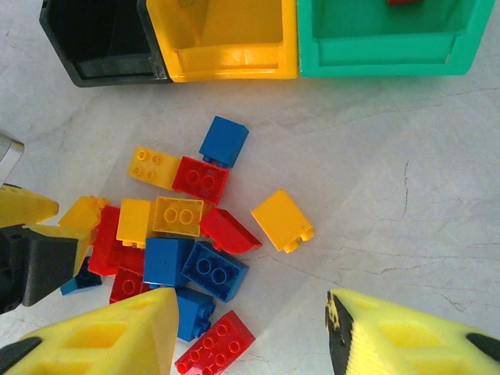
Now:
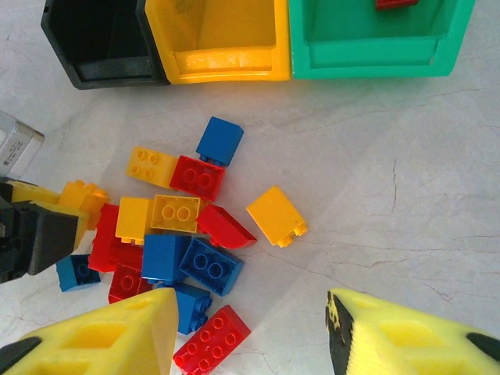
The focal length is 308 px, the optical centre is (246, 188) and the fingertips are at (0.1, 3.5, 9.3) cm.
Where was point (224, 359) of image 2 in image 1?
[228, 367]
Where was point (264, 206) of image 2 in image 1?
[269, 210]
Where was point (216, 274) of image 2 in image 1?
[219, 280]
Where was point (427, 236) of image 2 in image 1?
[440, 242]
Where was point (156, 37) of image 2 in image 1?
[158, 33]
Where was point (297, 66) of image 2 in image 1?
[305, 63]
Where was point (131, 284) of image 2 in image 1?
[133, 288]
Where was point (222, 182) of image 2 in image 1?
[226, 184]
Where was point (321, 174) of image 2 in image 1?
[329, 177]
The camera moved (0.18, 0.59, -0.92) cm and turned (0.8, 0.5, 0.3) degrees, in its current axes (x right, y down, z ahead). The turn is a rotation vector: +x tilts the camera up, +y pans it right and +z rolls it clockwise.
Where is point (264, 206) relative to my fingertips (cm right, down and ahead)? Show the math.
In image 1: (269, 210)
Lens distortion: small
Without the rotation = (269, 210) rotated by (-0.8, -0.5, -0.3) degrees = (266, 214)
Shift in y = 214 − 206 = 8 px, too small to triangulate
Depth by eye ≈ 25.0 cm
Right of the camera = (x − centre x) × depth / focal length = (264 − 246) × 25.0 / 308 = 1.5 cm
Down from the camera = (y − centre y) × depth / focal length = (206 − 188) × 25.0 / 308 = 1.5 cm
From the fingertips = (right, down, depth) − fingertips = (1.5, 1.5, 25.0) − (0.1, 3.5, 9.3) = (1.4, -2.0, 15.7) cm
Would the fingertips close on that exact spot? no
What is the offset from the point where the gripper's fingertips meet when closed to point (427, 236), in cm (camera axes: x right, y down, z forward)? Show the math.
In image 1: (440, 242)
Lens distortion: small
Without the rotation = (440, 242) rotated by (-0.8, -0.5, -0.3) degrees = (437, 245)
Shift in x = 437 − 427 = 10 px
Pixels from centre = 437 − 246 = 191 px
Depth = (focal length × move right − pixels from centre × move ahead) / shift = (308 × 0.18 − 191 × (-0.92)) / 10 = (55.44 − (-175.72)) / 10 = 231.16 / 10 = 23.1 cm
Right of the camera ≈ 13.8 cm
Down from the camera ≈ 3.6 cm
From the fingertips = (right, down, depth) − fingertips = (13.8, 3.6, 23.1) − (0.1, 3.5, 9.3) = (13.7, 0.1, 13.8) cm
Would the fingertips close on that exact spot? no
